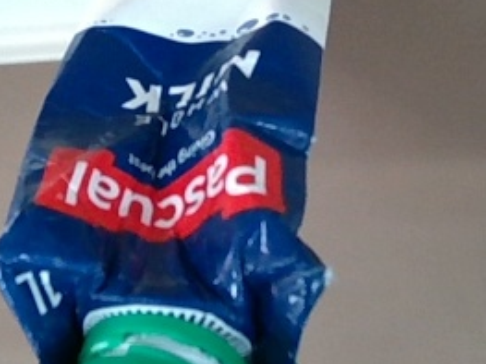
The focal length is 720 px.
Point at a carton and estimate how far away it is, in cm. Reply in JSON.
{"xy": [178, 165], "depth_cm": 14.7}
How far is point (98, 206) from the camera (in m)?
0.130
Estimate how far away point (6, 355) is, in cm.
55.0
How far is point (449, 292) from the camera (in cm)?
48.2
